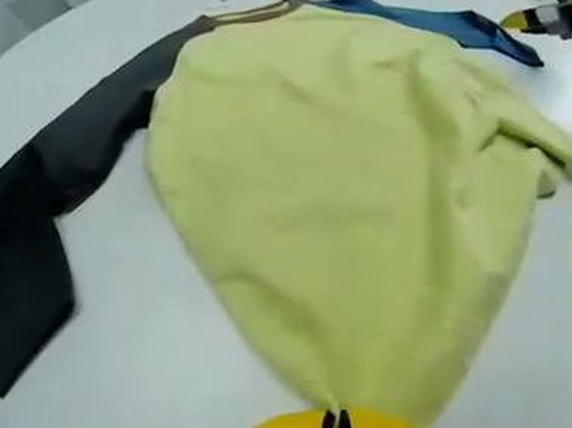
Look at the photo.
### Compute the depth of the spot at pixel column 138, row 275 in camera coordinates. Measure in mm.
I'd say 148 mm.

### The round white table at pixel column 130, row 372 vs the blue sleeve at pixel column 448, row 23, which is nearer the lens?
Should be the round white table.

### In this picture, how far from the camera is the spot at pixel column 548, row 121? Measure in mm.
I'd say 223 mm.

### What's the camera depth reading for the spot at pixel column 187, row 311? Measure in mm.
Estimated at 137 mm.

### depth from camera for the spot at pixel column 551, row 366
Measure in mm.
It's roughly 110 mm from the lens.

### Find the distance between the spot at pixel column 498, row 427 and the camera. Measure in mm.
It's roughly 97 mm from the lens.

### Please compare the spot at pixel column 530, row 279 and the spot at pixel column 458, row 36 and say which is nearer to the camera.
The spot at pixel column 530, row 279 is in front.

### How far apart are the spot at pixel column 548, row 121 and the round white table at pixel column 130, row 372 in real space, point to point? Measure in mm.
approx 374 mm

